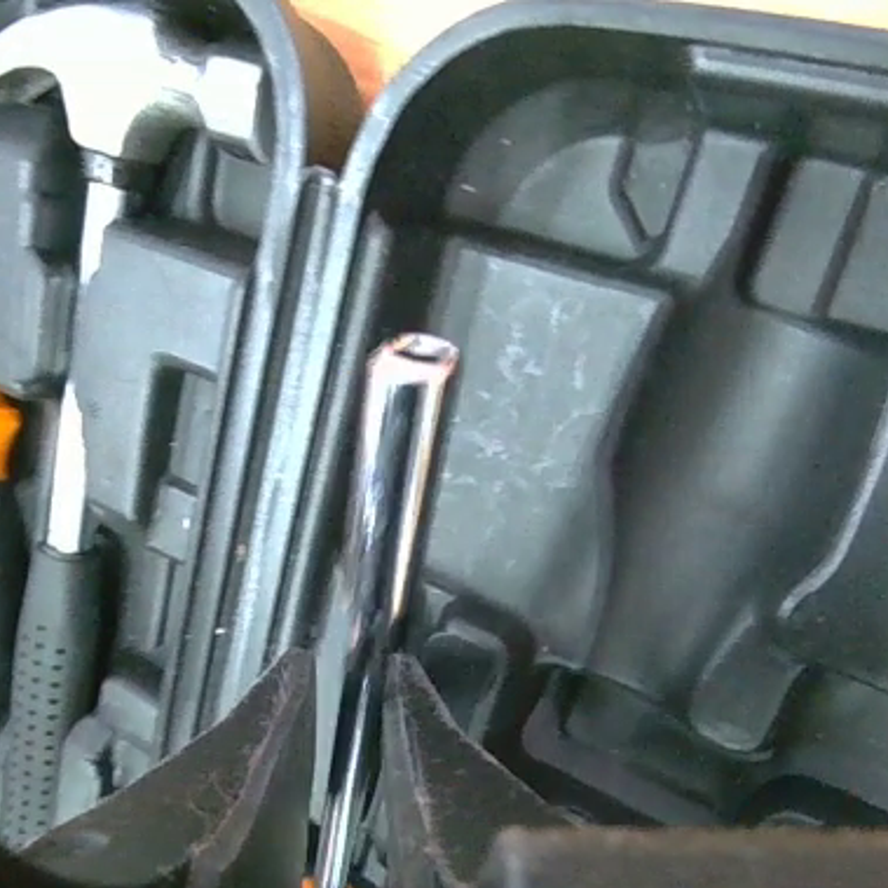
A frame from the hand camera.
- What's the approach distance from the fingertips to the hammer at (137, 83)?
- 80 millimeters ahead.
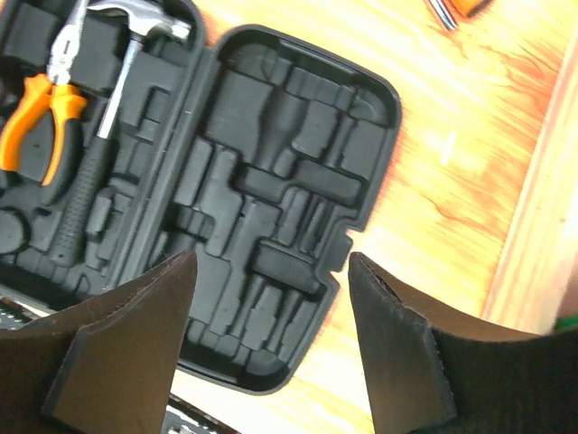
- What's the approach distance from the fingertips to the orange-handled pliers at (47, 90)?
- 157 millimeters ahead.
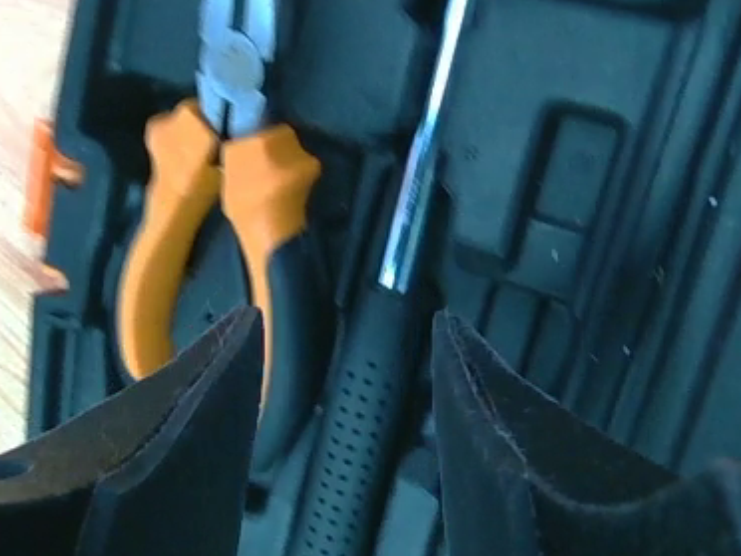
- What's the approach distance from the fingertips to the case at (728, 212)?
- 12 millimeters ahead.
